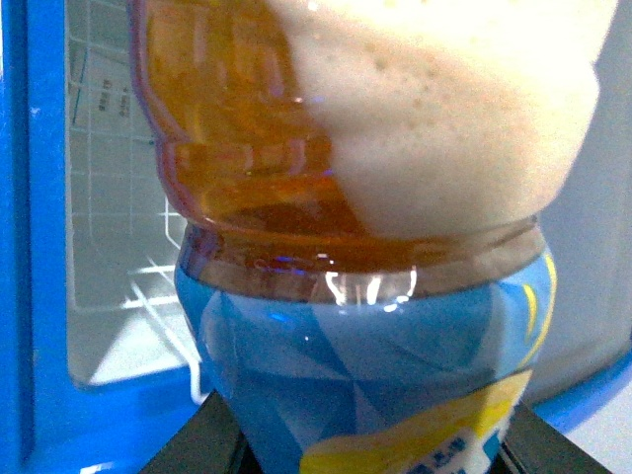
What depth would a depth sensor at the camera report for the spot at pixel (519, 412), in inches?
3 inches or so.
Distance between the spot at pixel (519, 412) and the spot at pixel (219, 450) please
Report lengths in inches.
I'd say 2 inches.
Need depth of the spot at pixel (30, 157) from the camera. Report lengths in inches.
6 inches, roughly.
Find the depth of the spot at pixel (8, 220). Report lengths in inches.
About 6 inches from the camera.
